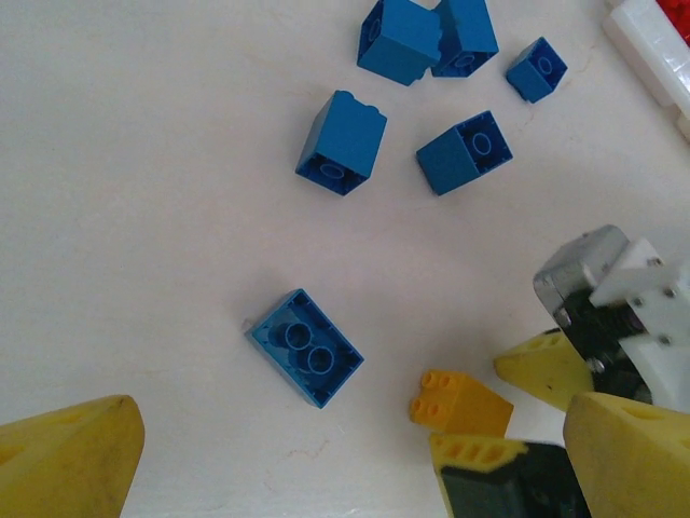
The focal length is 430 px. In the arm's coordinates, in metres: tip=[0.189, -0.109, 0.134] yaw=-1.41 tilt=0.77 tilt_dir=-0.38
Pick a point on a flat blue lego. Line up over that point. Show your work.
Flat blue lego: at (307, 348)
Where the gripper would land: (238, 377)
Error right in the image ≈ 0.028 m
Error up in the image ≈ 0.014 m
Image right, in the arm's axes = (cos(yaw), sin(yaw)) = (cos(-1.41), sin(-1.41)) = (0.160, -0.987)
Image up, in the arm's axes = (-sin(yaw), cos(yaw)) = (0.987, 0.160)
Move = error right × image right + error up × image up = 0.028 × (0.160, -0.987) + 0.014 × (0.987, 0.160) = (0.018, -0.025) m
Goal = tip + move = (0.189, -0.109) + (0.018, -0.025) = (0.207, -0.134) m
Length of the move = √(0.018² + (-0.025)²) = 0.031 m
Lined up before the move (within 0.02 m)? 0.031 ≥ 0.02, so no
